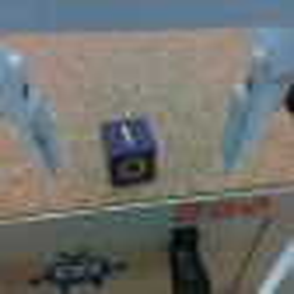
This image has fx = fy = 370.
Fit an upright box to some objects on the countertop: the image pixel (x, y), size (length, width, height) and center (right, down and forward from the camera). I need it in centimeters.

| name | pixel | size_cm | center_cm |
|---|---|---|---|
| purple cube | [131, 148] | [3.6, 3.3, 3.6] | [-1.4, 0.5, 28.0] |

